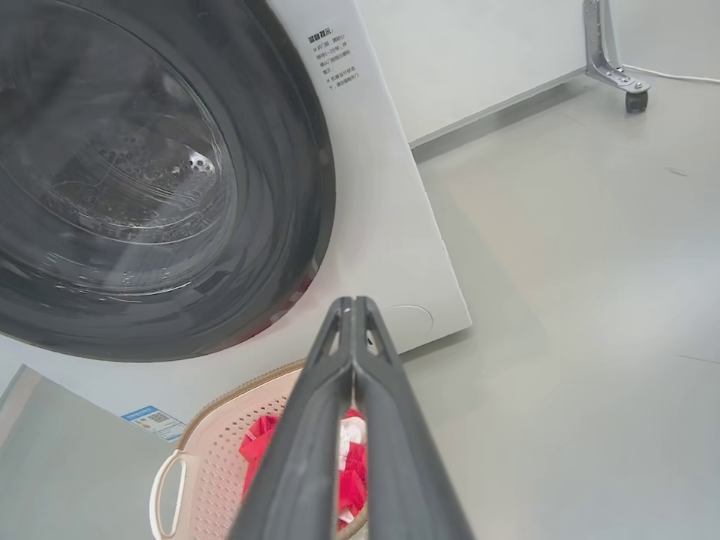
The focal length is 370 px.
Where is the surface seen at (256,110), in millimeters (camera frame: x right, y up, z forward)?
(-93, 144, 348)

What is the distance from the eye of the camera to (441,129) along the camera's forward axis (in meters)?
1.040

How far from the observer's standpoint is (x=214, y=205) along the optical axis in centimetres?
42.8

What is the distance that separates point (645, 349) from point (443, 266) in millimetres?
302

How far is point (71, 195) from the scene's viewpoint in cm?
42.9

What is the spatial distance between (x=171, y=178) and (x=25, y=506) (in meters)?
0.929

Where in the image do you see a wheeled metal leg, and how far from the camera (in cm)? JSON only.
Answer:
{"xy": [595, 48], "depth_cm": 93.7}

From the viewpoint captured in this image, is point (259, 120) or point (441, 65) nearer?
point (259, 120)

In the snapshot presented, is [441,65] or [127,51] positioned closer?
[127,51]

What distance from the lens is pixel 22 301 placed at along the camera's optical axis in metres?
0.446

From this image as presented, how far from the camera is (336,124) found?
0.378 meters

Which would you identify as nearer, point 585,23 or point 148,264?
point 148,264

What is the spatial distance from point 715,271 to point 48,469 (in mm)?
1408

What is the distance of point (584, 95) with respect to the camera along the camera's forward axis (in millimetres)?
1044

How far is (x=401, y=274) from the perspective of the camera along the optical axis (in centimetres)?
50.3

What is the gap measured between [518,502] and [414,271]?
31.4cm

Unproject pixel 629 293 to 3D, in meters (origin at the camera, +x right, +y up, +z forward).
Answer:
(0.420, -0.036, 0.559)

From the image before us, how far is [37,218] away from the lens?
431 mm
